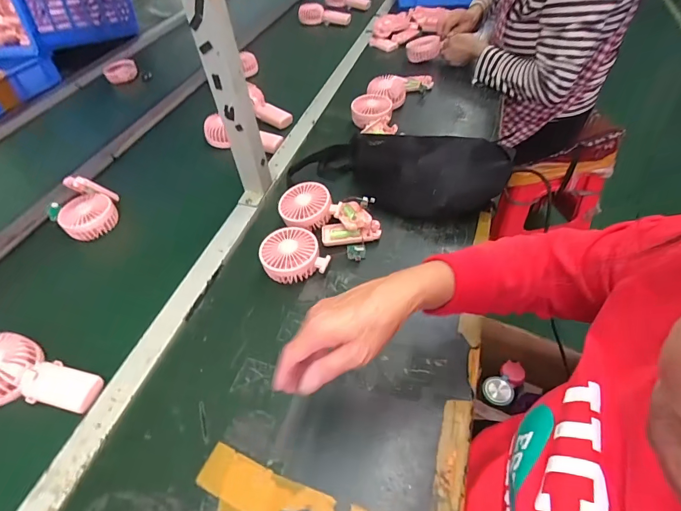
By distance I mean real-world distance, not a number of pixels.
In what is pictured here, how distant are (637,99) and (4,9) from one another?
1769 mm

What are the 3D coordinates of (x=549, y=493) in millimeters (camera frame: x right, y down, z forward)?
(132, 151, 242)

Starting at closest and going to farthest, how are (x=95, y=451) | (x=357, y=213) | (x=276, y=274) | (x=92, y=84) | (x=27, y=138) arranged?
(x=95, y=451) → (x=276, y=274) → (x=357, y=213) → (x=27, y=138) → (x=92, y=84)

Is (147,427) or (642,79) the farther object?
(642,79)

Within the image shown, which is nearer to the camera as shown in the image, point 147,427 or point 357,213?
point 147,427

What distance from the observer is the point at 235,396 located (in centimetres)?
47.1

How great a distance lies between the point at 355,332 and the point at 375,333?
1.6cm

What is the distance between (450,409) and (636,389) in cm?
22.2

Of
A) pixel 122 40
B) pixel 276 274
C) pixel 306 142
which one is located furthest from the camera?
pixel 122 40

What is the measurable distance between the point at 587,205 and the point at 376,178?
89.2 centimetres

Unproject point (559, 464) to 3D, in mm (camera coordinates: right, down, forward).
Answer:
(141, 135, 247)

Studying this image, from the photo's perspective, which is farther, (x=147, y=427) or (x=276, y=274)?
(x=276, y=274)

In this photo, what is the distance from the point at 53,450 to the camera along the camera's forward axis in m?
0.58

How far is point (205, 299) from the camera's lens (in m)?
0.57

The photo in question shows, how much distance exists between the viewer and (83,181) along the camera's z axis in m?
0.66

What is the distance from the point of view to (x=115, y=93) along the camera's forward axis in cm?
111.4

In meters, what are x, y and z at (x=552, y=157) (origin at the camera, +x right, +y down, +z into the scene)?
(0.576, -0.267, 1.040)

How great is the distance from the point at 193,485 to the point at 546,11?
0.99 metres

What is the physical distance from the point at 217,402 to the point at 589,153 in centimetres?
110.0

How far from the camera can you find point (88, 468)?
425mm

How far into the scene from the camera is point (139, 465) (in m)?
0.43

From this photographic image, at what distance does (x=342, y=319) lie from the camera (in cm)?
32.2

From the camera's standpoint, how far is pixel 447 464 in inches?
15.68
